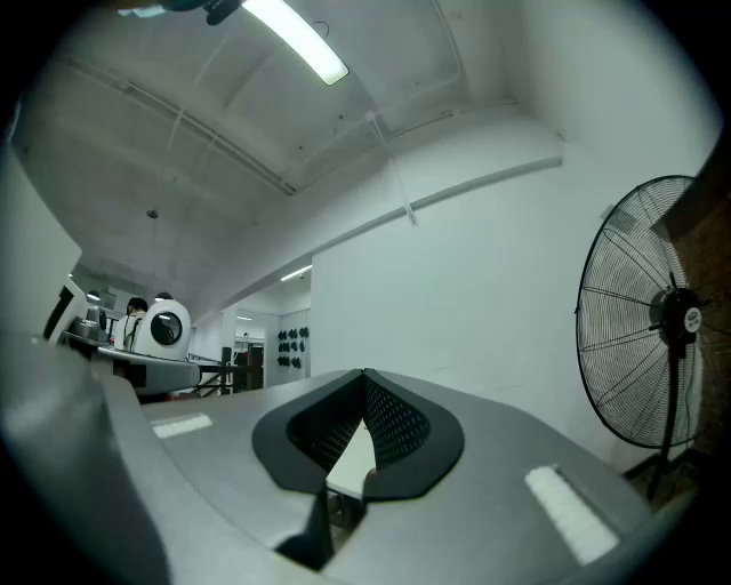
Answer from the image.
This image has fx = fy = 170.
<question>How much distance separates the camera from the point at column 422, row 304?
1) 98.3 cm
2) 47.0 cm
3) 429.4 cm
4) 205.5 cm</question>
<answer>1)</answer>
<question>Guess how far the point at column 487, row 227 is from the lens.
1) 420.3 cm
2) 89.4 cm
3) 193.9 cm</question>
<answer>2)</answer>
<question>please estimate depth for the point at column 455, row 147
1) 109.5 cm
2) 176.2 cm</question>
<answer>1)</answer>
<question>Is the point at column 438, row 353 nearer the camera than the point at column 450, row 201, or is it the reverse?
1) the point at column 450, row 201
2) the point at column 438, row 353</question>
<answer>2)</answer>
